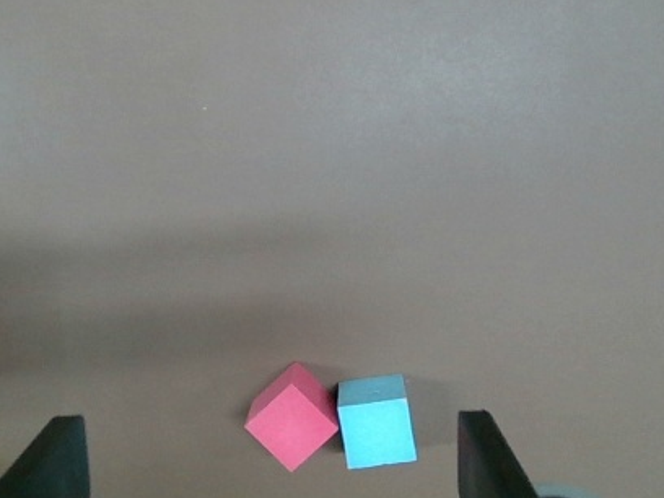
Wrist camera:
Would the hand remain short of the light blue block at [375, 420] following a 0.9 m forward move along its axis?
No
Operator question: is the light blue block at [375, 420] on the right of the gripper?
Yes
